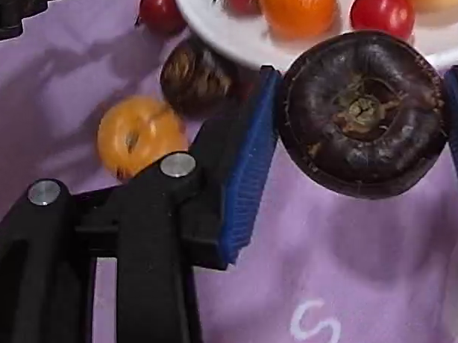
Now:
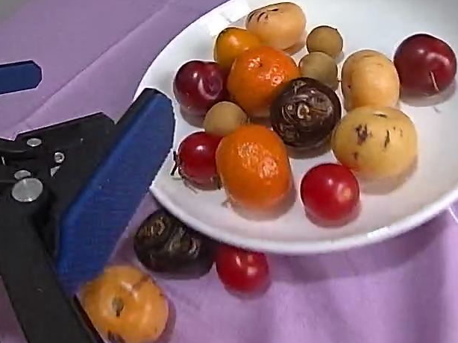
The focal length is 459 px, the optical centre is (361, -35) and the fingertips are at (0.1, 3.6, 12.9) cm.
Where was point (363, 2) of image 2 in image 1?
out of view
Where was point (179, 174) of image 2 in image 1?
[220, 4]
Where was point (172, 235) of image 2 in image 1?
[199, 74]
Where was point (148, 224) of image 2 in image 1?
[173, 60]
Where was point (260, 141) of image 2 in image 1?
out of view
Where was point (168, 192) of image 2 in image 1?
[203, 15]
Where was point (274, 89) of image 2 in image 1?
out of view
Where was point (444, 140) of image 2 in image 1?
out of view
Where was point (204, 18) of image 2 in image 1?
out of view
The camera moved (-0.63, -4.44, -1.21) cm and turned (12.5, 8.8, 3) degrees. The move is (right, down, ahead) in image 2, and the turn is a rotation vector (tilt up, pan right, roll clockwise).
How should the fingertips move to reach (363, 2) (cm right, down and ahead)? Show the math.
Same point in image 1: out of view, so can't triangulate
Estimated depth: about 38.2 cm
Right of the camera = (x - centre x) * depth / focal length = (363 - 361) * 38.2 / 459 = 0.2 cm
Down from the camera = (y - centre y) * depth / focal length = (2 - (-35)) * 38.2 / 459 = 3.1 cm
Offset = (right, down, depth) - fingertips = (0.2, 3.1, 38.2) - (0.1, 3.6, 12.9) = (0.1, -0.5, 25.3) cm
Between the fingers? no
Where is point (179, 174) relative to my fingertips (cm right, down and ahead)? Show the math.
Same point in image 1: (220, 4)
Lens distortion: too large to triangulate
Estimated depth: about 24.3 cm
Right of the camera: about -11.1 cm
Down from the camera: about 12.8 cm
Offset = (right, down, depth) - fingertips = (-11.1, 12.8, 24.3) - (0.1, 3.6, 12.9) = (-11.2, 9.2, 11.4) cm
Between the fingers? no
